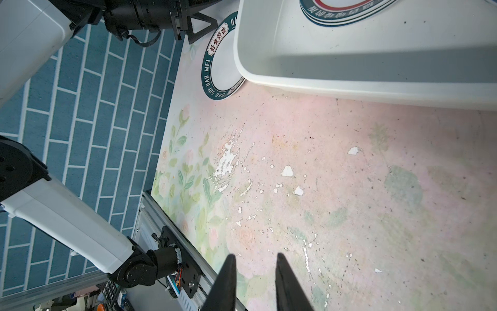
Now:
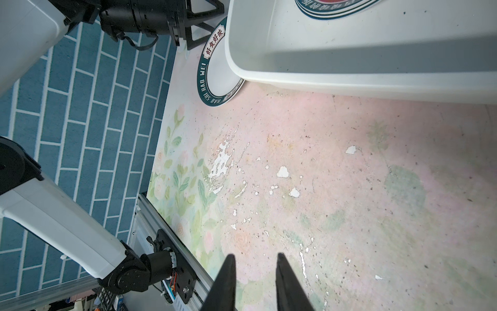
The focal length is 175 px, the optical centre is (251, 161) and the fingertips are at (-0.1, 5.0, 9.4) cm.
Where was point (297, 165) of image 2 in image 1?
[301, 165]
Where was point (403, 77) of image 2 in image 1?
[403, 85]
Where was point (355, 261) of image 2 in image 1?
[356, 255]
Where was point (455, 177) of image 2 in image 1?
[450, 177]
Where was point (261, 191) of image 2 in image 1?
[266, 189]
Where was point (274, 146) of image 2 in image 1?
[279, 146]
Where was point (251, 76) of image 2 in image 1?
[258, 80]
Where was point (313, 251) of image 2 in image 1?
[316, 246]
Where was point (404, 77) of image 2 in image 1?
[405, 86]
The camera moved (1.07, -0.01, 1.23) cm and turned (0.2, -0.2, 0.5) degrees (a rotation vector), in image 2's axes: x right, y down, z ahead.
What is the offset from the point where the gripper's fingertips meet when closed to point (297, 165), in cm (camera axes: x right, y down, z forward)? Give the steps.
Same point in image 1: (301, 165)
Lens distortion: small
Corrected for the turn = (301, 165) rotated by (-0.2, 0.2, -0.5) degrees = (302, 165)
Parallax in x = 302 - 297 = 5 px, too small to triangulate
Depth by eye ≈ 26.3 cm
Right of the camera ≈ 6.8 cm
Down from the camera ≈ 0.7 cm
From the fingertips = (right, down, depth) - fingertips = (6.8, 0.7, 26.3) - (-0.1, 5.0, 9.4) = (6.9, -4.3, 16.9) cm
Between the fingers? no
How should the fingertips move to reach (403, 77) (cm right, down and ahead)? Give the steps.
Same point in image 1: (403, 85)
Lens distortion: small
Corrected for the turn = (403, 85) rotated by (-0.2, 0.2, -0.5) degrees = (403, 84)
Parallax in y = 84 - 77 = 7 px, too small to triangulate
Depth by eye ≈ 12.2 cm
Right of the camera ≈ 10.5 cm
Down from the camera ≈ -5.5 cm
From the fingertips = (right, down, depth) - fingertips = (10.5, -5.5, 12.2) - (-0.1, 5.0, 9.4) = (10.6, -10.5, 2.8) cm
Between the fingers? no
